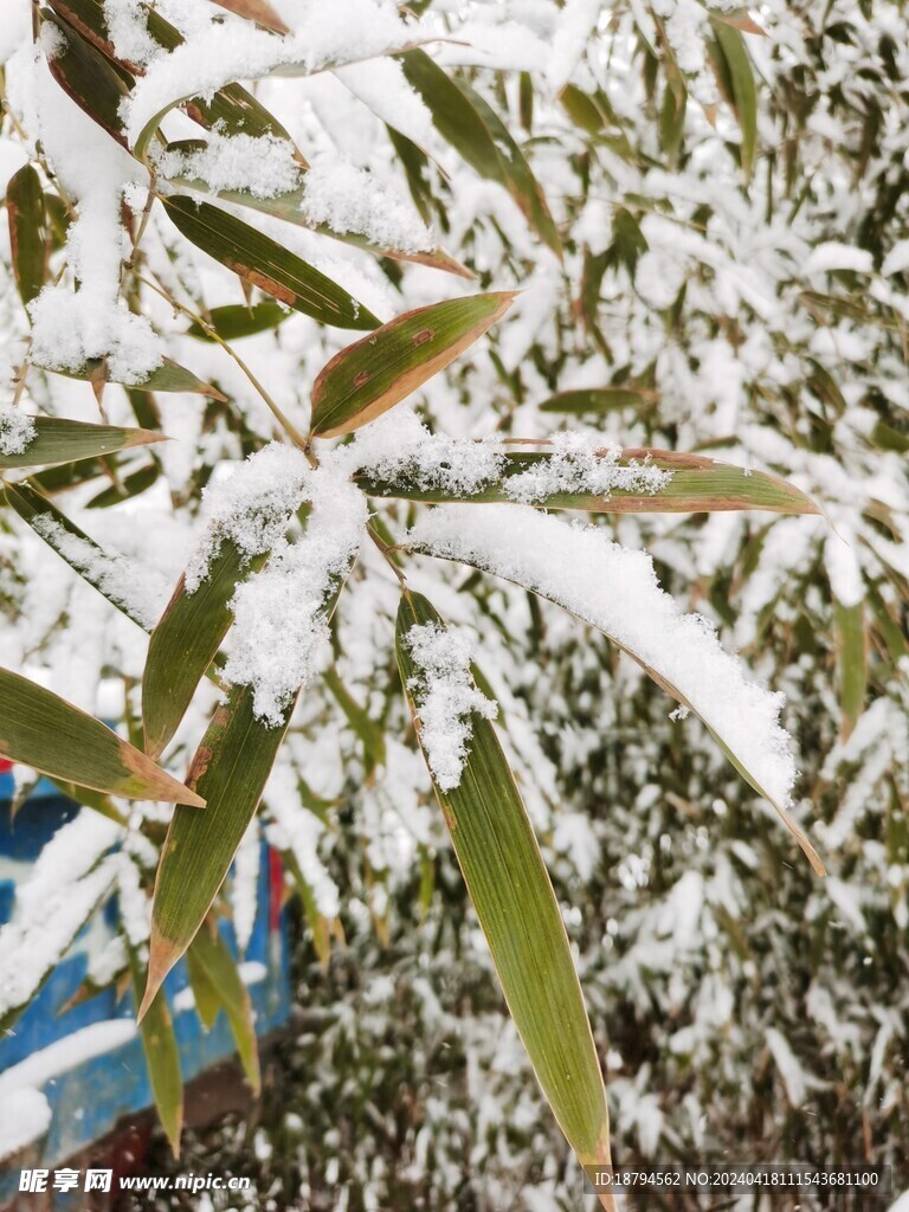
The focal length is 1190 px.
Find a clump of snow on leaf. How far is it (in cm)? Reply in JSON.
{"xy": [623, 618], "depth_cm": 25.4}
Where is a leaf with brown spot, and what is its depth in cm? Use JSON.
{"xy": [398, 359], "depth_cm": 27.2}
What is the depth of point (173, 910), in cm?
25.1
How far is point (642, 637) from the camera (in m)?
0.25
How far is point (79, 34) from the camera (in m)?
0.30
